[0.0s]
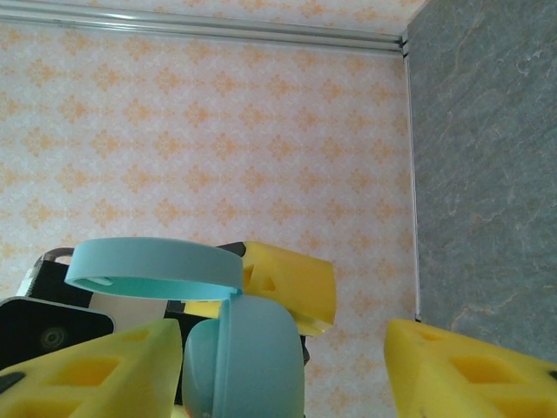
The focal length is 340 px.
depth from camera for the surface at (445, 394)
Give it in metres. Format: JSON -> {"answer_m": 0.061}
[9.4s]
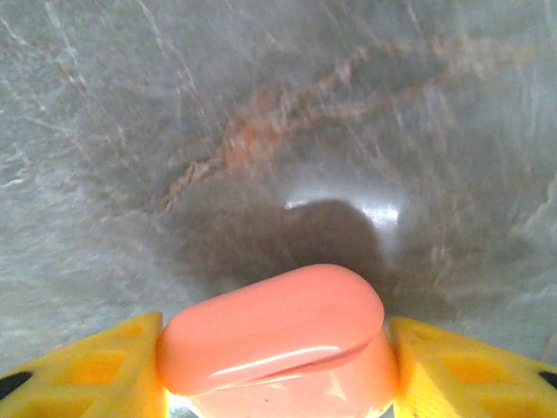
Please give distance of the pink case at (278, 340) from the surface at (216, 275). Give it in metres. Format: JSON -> {"answer_m": 0.036}
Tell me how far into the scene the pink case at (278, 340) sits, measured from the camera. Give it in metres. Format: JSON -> {"answer_m": 0.071}
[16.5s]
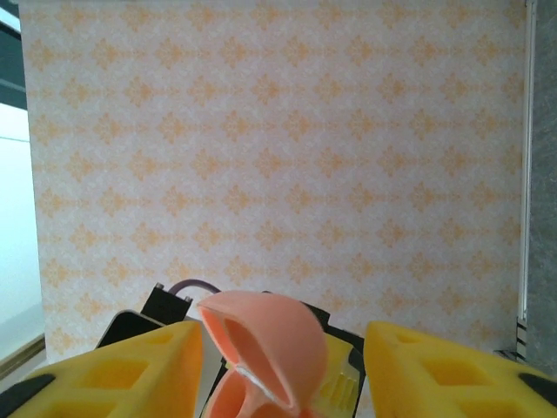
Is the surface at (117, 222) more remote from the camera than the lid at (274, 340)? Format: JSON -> {"answer": true}
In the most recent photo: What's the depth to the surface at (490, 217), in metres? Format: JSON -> {"answer_m": 0.685}
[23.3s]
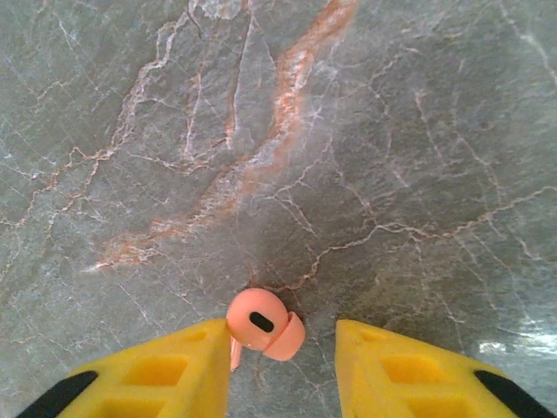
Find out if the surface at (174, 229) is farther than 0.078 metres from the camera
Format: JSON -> {"answer": true}
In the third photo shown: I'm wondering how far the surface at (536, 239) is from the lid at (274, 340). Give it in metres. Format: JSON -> {"answer_m": 0.669}
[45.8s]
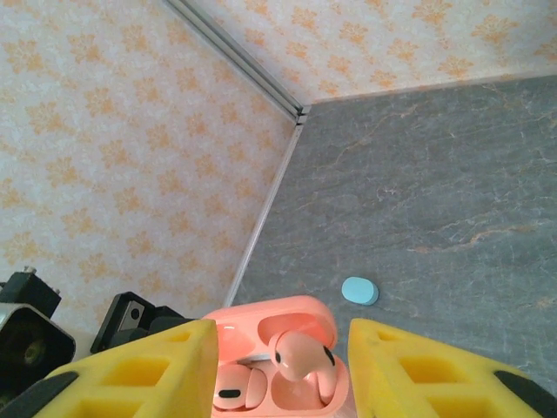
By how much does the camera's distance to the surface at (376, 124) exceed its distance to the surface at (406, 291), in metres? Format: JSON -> {"answer_m": 0.175}
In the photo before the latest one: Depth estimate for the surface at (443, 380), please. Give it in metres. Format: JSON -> {"answer_m": 0.062}
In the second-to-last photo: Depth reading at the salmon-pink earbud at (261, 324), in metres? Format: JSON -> {"answer_m": 0.089}
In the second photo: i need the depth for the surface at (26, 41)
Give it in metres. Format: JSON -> {"answer_m": 0.071}
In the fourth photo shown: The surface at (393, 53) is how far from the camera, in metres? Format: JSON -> {"answer_m": 0.068}
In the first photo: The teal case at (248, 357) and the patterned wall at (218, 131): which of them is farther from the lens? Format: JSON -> {"answer": "patterned wall"}
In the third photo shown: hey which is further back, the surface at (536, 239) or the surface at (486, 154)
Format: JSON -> {"answer": "surface at (486, 154)"}
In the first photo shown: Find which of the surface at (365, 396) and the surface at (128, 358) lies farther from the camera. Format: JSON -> {"answer": "surface at (365, 396)"}
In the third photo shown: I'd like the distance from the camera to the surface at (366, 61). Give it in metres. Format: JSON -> {"answer_m": 0.660}
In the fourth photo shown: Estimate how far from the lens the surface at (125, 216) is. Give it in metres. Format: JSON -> {"answer_m": 0.109}
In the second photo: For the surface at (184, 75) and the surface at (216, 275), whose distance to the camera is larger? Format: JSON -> {"answer": "surface at (216, 275)"}
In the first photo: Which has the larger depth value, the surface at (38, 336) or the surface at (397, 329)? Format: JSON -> {"answer": "surface at (38, 336)"}
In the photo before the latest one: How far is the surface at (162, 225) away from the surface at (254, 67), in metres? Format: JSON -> {"answer_m": 0.055}
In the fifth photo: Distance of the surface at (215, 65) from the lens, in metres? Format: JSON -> {"answer_m": 0.773}
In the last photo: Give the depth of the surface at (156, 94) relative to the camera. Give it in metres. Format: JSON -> {"answer_m": 0.690}
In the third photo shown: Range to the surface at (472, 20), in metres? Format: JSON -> {"answer_m": 0.656}
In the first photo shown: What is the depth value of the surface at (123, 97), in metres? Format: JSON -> {"answer_m": 0.715}
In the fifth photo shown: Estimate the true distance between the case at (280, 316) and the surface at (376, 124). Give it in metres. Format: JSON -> {"answer_m": 0.647}
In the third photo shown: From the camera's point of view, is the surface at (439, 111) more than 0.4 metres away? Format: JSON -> {"answer": true}
